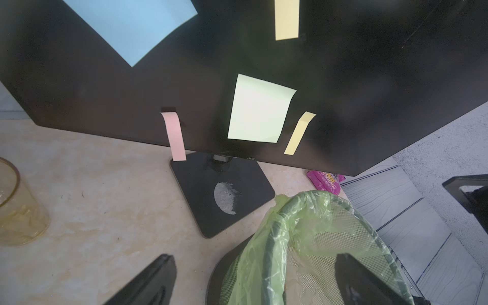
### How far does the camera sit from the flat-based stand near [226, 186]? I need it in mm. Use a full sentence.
The range from the camera to the flat-based stand near [226, 186] is 458 millimetres.

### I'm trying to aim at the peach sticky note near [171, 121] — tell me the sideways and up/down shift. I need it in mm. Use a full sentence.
For the TCP to aim directly at the peach sticky note near [171, 121], the required in-plane correction is 102 millimetres left and 25 millimetres up.

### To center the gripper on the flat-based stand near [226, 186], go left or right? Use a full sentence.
To line up with the flat-based stand near [226, 186], the gripper must shift left.

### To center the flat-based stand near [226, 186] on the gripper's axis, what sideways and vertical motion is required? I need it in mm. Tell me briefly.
You'd move 57 millimetres left and 183 millimetres down.

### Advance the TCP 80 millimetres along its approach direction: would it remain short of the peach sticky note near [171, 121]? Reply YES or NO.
YES

